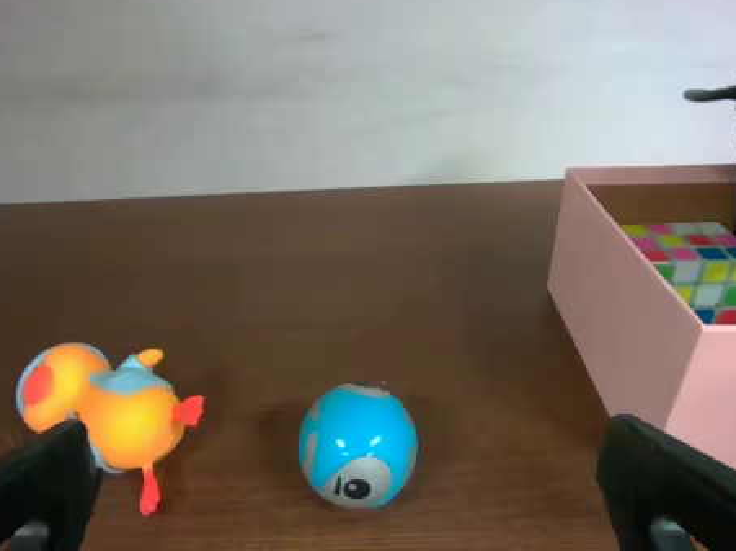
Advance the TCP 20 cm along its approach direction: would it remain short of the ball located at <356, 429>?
No.

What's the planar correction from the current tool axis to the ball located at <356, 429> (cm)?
right 0.2, down 10.6

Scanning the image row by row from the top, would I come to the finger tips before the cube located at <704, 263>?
No.

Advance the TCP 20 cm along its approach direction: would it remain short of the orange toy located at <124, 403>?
No.

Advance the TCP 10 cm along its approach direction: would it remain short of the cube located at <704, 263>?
Yes.

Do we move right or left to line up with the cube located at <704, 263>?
right

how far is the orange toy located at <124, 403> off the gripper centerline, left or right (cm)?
left 11.8

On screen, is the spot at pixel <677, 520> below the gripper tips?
Yes.

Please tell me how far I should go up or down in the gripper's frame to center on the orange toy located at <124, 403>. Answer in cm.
down 11.5

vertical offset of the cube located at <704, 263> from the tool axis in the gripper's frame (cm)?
down 8.2

